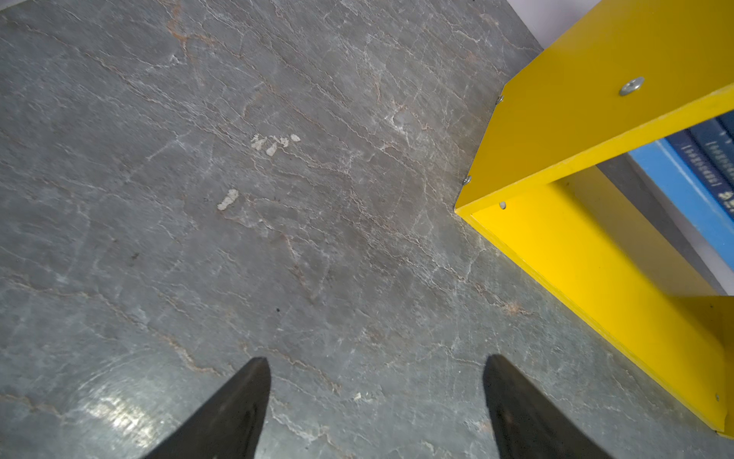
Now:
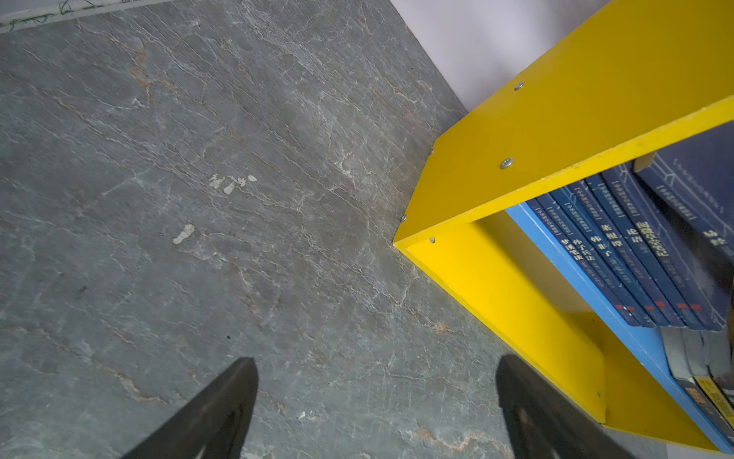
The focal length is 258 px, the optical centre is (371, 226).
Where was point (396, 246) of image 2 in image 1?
[458, 213]
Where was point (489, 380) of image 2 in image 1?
[571, 372]
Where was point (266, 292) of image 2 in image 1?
[315, 263]
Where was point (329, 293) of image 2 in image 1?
[383, 266]
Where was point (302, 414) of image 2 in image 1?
[357, 396]
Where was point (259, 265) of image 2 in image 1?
[306, 233]
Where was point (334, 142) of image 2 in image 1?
[384, 94]
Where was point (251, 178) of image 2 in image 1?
[294, 137]
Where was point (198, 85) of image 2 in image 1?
[235, 36]
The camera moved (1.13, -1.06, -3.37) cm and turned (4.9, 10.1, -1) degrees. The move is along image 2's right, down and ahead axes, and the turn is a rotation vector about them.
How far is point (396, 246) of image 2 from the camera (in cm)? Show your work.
In image 1: (458, 213)
Lens distortion: small
Without the rotation = (458, 213) rotated by (-4.9, -10.1, 1) degrees = (410, 236)
Shift in x = 410 − 396 = 14 px
Pixels from centre = 410 − 371 = 39 px
Depth = (focal length × move right − pixels from centre × move ahead) ÷ shift = (258 × 1.13 − 39 × (-3.37)) ÷ 14 = (291.54 − (-131.43)) ÷ 14 = 422.97 ÷ 14 = 30.2 cm
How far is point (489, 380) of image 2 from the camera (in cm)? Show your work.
In image 1: (571, 372)
Lens distortion: small, but non-square pixels can throw off triangulation
Depth by eye ≈ 32.8 cm
